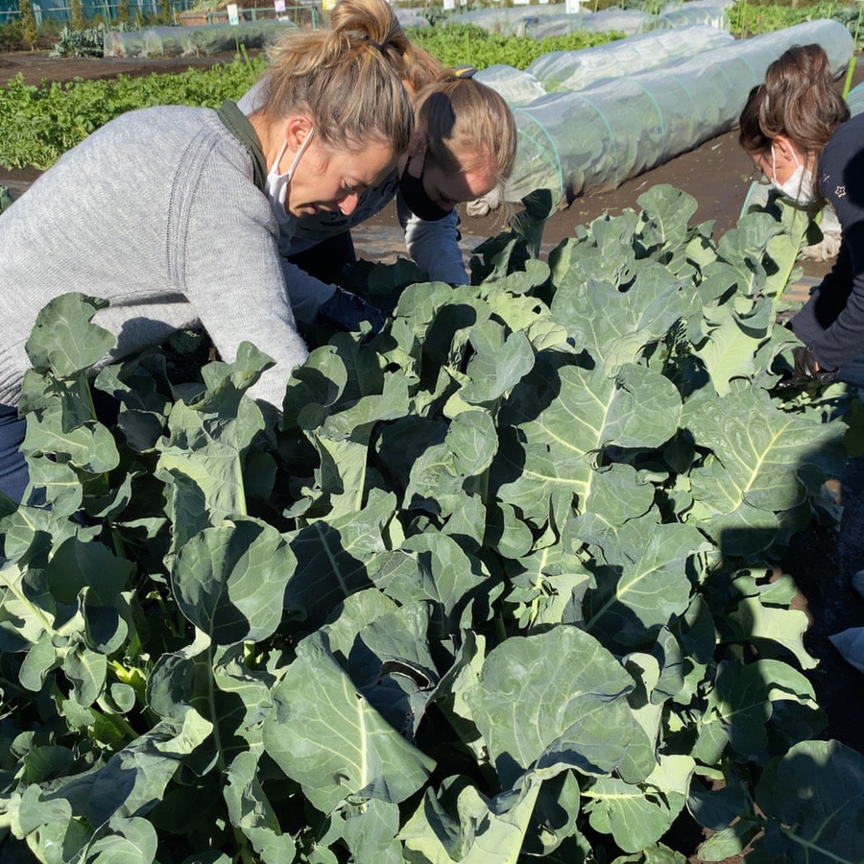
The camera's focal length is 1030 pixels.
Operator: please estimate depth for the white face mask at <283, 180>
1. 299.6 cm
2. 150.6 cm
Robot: 2
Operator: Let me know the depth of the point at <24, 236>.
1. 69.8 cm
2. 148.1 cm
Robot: 2
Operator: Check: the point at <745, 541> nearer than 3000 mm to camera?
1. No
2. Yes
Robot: 2
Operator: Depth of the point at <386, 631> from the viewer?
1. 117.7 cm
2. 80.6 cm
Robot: 1
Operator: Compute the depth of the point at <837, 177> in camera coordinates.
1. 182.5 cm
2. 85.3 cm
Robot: 1
